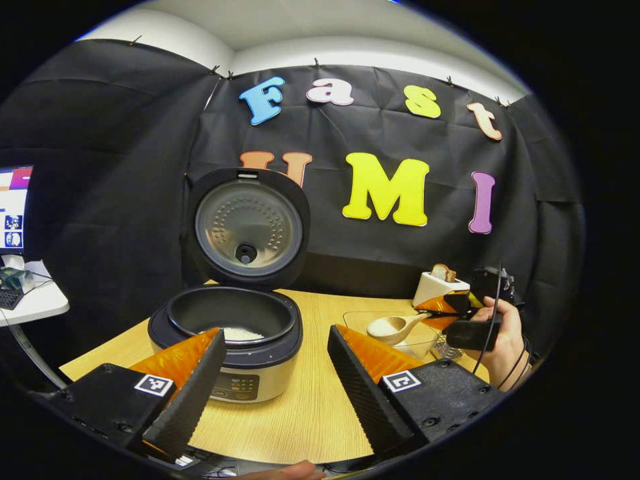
<question>How do pixel [328, 221] and the silver-and-black rice cooker at [233, 345] compare, which is closer to the camera? Use a full sentence.</question>
<answer>Depth-wise, of pixel [328, 221] and the silver-and-black rice cooker at [233, 345], the nearer is the silver-and-black rice cooker at [233, 345].</answer>
<question>how far away is pixel [241, 223] from the camera in this shot
Give it in mm. Use a full sentence.</question>
<answer>The image puts pixel [241, 223] at a depth of 330 mm.</answer>
<question>Give me the depth of pixel [365, 133]. Give it in mm. Use a full sentence.</question>
<answer>Along the camera's viewing axis, pixel [365, 133] is 735 mm out.</answer>
<question>Work out how far pixel [229, 151] is from the silver-and-black rice cooker at [233, 345]. Give it in mm. Use a full sentence.</question>
<answer>The vector from pixel [229, 151] to the silver-and-black rice cooker at [233, 345] has a length of 879 mm.</answer>
<question>Camera-to-pixel [438, 146] range, in mm? Use a full sentence.</question>
<answer>Pixel [438, 146] sits 687 mm from the camera.</answer>
<question>Find out if pixel [276, 95] is farther than 480 mm from the camera</question>
<answer>Yes.</answer>
<question>Quick check: how far is pixel [289, 291] from pixel [438, 146], in mm? Use a full sentence.</question>
<answer>Measured in 3D, the distance from pixel [289, 291] to pixel [438, 146] is 903 mm.</answer>
